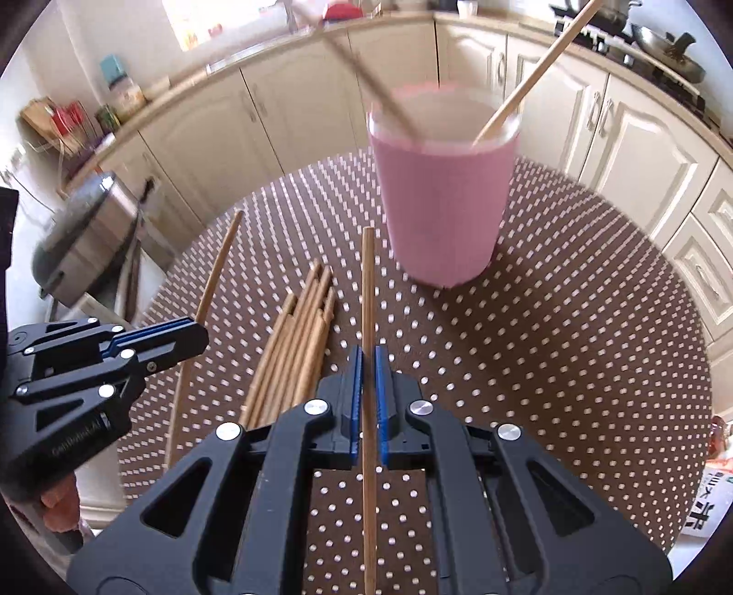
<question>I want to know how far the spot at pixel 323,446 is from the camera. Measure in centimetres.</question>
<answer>6 centimetres</answer>
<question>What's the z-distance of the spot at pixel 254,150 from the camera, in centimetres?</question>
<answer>93 centimetres</answer>
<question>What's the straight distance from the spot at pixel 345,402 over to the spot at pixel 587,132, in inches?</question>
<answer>34 inches</answer>
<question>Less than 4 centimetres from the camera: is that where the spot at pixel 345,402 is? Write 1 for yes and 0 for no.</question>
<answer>0</answer>
